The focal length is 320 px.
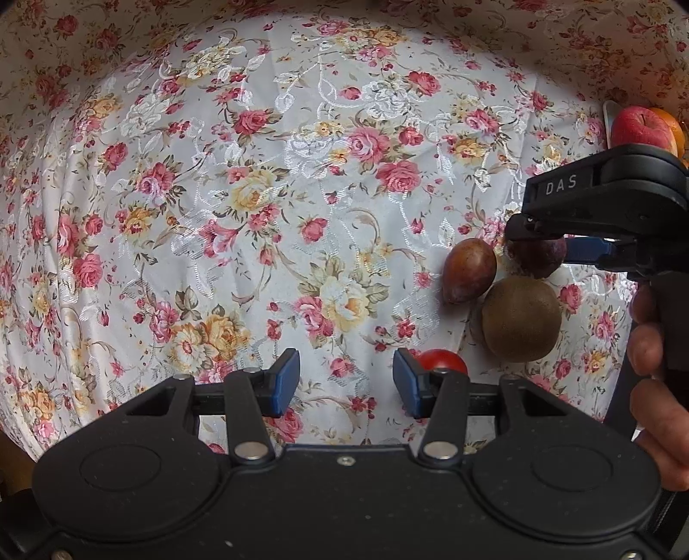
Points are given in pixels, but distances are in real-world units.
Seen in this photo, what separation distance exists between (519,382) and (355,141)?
0.174m

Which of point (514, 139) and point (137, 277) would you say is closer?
point (137, 277)

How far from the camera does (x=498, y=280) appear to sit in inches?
7.23

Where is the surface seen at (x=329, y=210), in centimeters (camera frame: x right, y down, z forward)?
(-1.1, -4.3, 19.4)

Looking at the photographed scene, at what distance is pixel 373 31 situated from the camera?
8.26 inches

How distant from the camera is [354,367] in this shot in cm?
18.6

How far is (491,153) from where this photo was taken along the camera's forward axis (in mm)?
209

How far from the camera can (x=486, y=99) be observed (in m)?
0.212

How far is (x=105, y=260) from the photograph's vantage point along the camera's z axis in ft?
0.583

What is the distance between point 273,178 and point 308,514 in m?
0.186

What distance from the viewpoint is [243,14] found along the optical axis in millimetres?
204

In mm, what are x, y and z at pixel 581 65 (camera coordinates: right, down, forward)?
(237, -218, 203)

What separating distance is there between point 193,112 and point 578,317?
33.2 centimetres

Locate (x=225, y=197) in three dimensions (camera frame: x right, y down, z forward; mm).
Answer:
(-78, -53, 190)

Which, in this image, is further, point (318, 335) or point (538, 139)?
point (538, 139)

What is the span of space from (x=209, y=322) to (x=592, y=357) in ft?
0.955

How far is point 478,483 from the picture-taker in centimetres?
4.8

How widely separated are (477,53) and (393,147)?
0.468 feet

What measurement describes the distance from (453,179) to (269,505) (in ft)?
0.689

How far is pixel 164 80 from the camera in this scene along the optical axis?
0.640 feet
